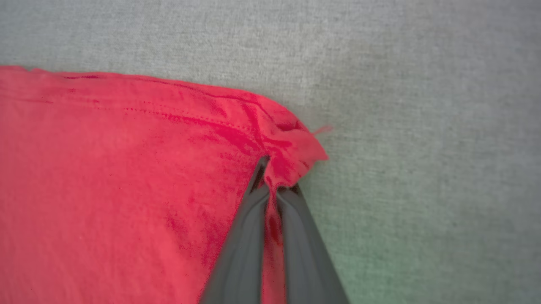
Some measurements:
- measured depth of the surface at <153, 145> (centimetres): 12
- spatial distance the surface at <370, 161> to the surface at <436, 212> (centimetres): 4
- the surface at <93, 224> distance from lens (centimetres): 11
- depth reading for the surface at <421, 198> (centimetres): 10
- the surface at <472, 275> range from camera (centimetres): 10
